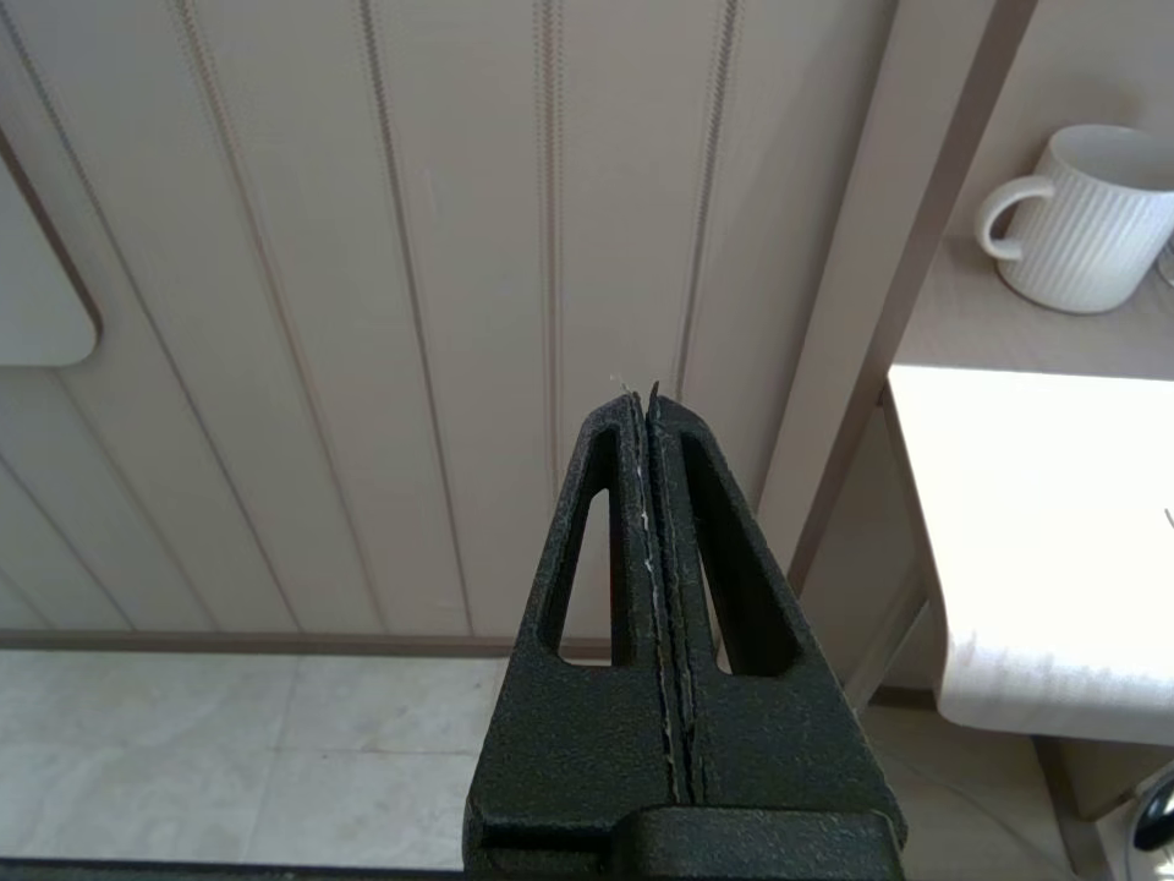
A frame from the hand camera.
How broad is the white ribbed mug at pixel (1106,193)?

Approximately 94 mm.

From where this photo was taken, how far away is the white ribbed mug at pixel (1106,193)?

Approximately 478 mm.

